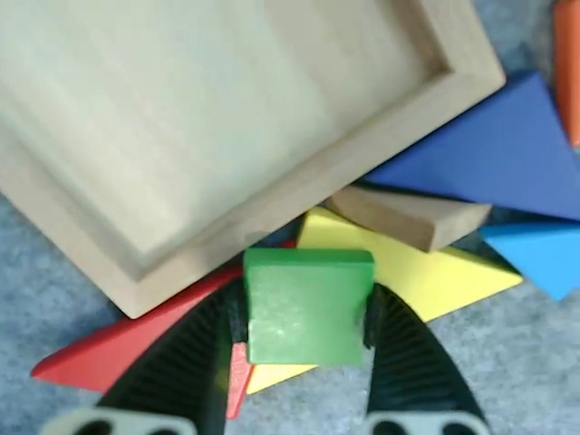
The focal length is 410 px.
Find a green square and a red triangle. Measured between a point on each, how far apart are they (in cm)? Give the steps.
Green square: at (309, 290), depth ≈ 10.9 cm
Red triangle: at (110, 353), depth ≈ 12.8 cm
Offset across the image ≈ 6.6 cm
Depth offset = 12.8 - 10.9 = 1.9 cm
Distance = √(offset across the image² + depth offset²) = √(6.6² + 1.9²) = 6.9 cm
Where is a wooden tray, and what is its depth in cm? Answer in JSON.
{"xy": [299, 204], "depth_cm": 10.9}
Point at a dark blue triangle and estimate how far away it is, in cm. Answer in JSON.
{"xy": [488, 154], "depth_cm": 10.1}
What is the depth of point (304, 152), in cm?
11.0
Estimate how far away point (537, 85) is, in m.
0.096
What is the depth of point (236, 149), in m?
0.108
